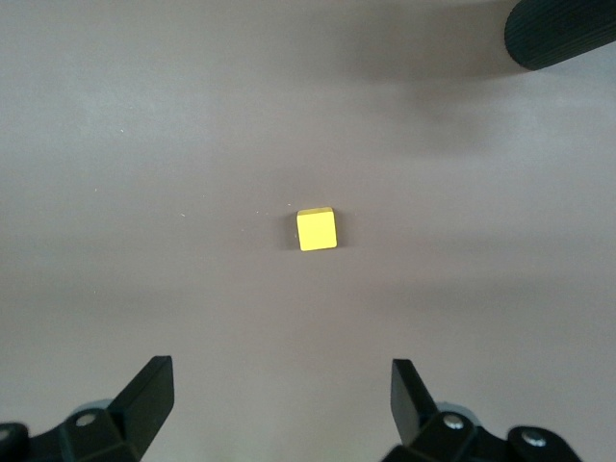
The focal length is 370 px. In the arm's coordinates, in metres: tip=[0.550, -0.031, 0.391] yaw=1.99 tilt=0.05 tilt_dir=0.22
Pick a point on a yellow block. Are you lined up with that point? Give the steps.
Yellow block: pixel (315, 221)
Spot straight below the gripper: (302, 236)
Error right in the image ≈ 0.017 m
Error up in the image ≈ 0.019 m
Image right, in the arm's axes = (cos(yaw), sin(yaw)) = (cos(1.99), sin(1.99)) = (-0.407, 0.913)
Image up, in the arm's axes = (-sin(yaw), cos(yaw)) = (-0.913, -0.407)
Move = error right · image right + error up · image up = 0.017 · (-0.407, 0.913) + 0.019 · (-0.913, -0.407) = (-0.024, 0.008) m
Goal = tip + move = (0.550, -0.031) + (-0.024, 0.008) = (0.526, -0.023) m
Length of the move = √((-0.024)² + 0.008²) = 0.025 m
Lined up (within 0.02 m)? 0.025 ≥ 0.02, so no
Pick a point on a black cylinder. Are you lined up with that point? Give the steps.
Black cylinder: pixel (549, 33)
Spot straight below the gripper: (302, 236)
Error right in the image ≈ 0.266 m
Error up in the image ≈ 0.225 m
Image right, in the arm's axes = (cos(yaw), sin(yaw)) = (cos(1.99), sin(1.99)) = (-0.407, 0.913)
Image up, in the arm's axes = (-sin(yaw), cos(yaw)) = (-0.913, -0.407)
Move = error right · image right + error up · image up = 0.266 · (-0.407, 0.913) + 0.225 · (-0.913, -0.407) = (-0.314, 0.151) m
Goal = tip + move = (0.550, -0.031) + (-0.314, 0.151) = (0.236, 0.120) m
Length of the move = √((-0.314)² + 0.151²) = 0.348 m
Lined up (within 0.02 m)? 0.348 ≥ 0.02, so no
